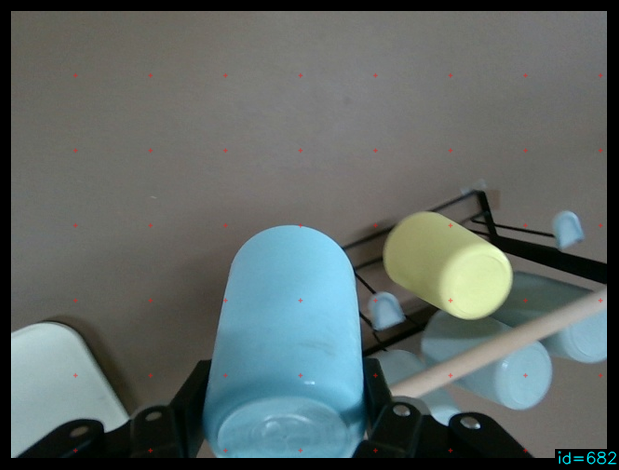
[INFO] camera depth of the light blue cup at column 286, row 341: 124 millimeters
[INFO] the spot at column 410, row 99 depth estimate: 382 millimeters
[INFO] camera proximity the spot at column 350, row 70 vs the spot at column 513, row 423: the spot at column 350, row 70
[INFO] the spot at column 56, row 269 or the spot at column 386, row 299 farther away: the spot at column 56, row 269
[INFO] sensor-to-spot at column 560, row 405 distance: 496 millimeters
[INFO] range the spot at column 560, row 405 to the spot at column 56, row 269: 646 millimeters
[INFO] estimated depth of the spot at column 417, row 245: 286 millimeters
